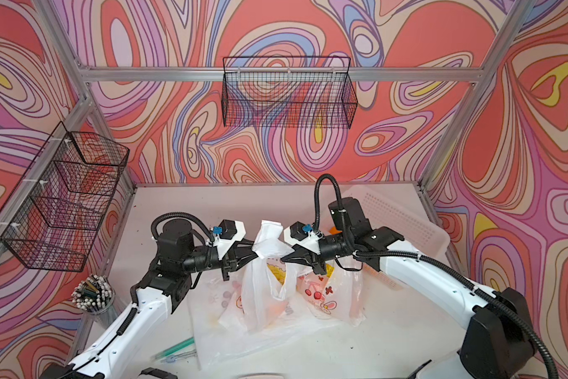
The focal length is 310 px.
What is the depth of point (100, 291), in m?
0.752
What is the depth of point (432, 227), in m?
0.973
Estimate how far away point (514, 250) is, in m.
0.817
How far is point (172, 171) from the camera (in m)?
1.222
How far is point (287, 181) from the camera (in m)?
1.261
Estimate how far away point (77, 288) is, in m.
0.752
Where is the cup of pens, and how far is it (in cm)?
(90, 294), 76.8 cm
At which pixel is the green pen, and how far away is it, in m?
(186, 347), 0.834 m
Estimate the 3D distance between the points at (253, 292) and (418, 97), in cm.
81.5
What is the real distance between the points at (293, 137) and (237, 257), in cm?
60.7
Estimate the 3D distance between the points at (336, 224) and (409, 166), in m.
0.715
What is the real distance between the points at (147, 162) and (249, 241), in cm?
69.1
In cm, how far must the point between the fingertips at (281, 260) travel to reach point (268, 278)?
5.3
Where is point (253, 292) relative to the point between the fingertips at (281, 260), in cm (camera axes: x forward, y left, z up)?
-0.1, 7.0, -7.9
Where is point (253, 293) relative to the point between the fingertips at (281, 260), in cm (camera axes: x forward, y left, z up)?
0.0, 6.9, -8.1
